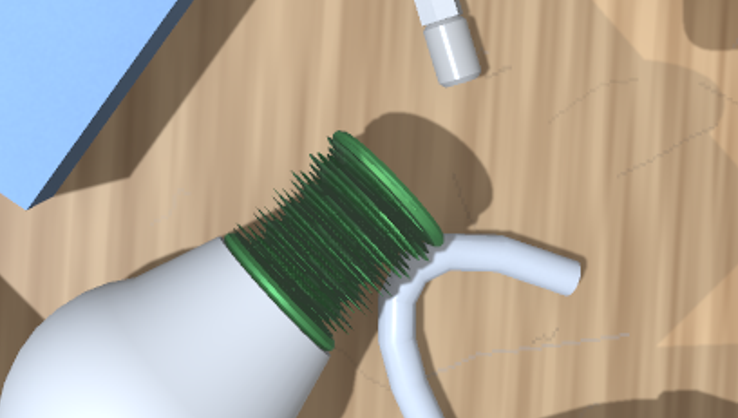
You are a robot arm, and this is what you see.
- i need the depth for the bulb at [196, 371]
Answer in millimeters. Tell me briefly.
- 129 millimeters, roughly.
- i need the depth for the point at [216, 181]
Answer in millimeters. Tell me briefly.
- 166 millimeters, roughly.
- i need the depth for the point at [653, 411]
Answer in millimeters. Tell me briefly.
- 186 millimeters, roughly.
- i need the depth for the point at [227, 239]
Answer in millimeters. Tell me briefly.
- 142 millimeters, roughly.
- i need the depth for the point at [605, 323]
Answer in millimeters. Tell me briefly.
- 182 millimeters, roughly.
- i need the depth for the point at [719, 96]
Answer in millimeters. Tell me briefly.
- 183 millimeters, roughly.
